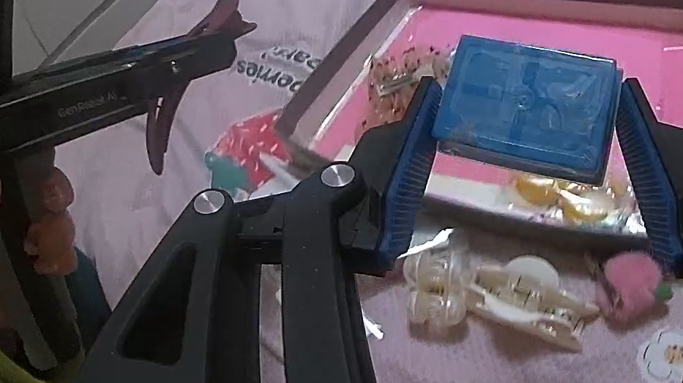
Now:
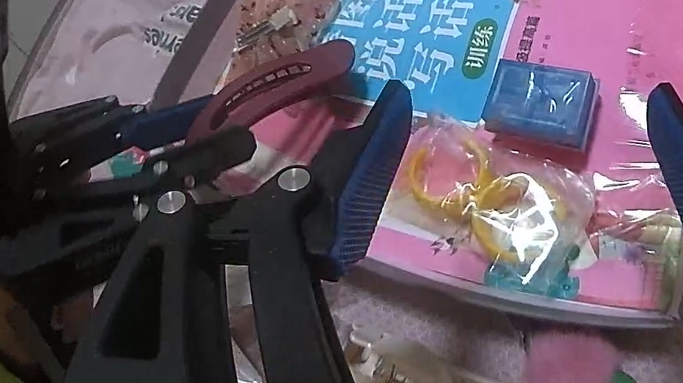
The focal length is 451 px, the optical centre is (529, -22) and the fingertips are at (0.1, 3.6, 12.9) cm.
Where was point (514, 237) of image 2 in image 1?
[586, 207]
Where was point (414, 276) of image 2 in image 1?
[527, 224]
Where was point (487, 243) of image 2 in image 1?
[568, 213]
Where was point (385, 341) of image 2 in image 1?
[510, 267]
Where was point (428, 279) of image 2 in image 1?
[537, 224]
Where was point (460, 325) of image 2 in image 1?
[553, 264]
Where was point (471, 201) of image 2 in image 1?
[560, 186]
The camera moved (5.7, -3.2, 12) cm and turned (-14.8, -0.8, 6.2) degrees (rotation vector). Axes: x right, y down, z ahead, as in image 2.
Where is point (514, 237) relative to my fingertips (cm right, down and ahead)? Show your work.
Match in image 1: (586, 207)
Lens distortion: significant, but it mostly cancels in the depth
Corrected for the turn = (586, 207) rotated by (14.8, 0.8, -6.2) degrees = (604, 68)
Disparity in y = 68 − 237 = -169 px
Pixels from centre = 68 − (-22) = 90 px
Depth = (focal length × move down − pixels from centre × move ahead) ÷ disparity = (451 × (-3.2) − 90 × 12) ÷ (-169) = (-1443.2 − 1080) ÷ (-169) = -2523.2 ÷ (-169) = 14.9 cm
Right of the camera ≈ -0.5 cm
Down from the camera ≈ 9.8 cm
Offset = (right, down, depth) − fingertips = (-0.5, 9.8, 14.9) − (0.1, 3.6, 12.9) = (-0.6, 6.2, 2.0) cm
Between the fingers? no
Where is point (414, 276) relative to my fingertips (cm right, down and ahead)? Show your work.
Match in image 1: (527, 224)
Lens distortion: too large to triangulate
Estimated depth ≈ 12.9 cm
Right of the camera ≈ -4.0 cm
Down from the camera ≈ 10.5 cm
Offset = (right, down, depth) − fingertips = (-4.0, 10.5, 12.9) − (0.1, 3.6, 12.9) = (-4.1, 6.9, 0.0) cm
Between the fingers? no
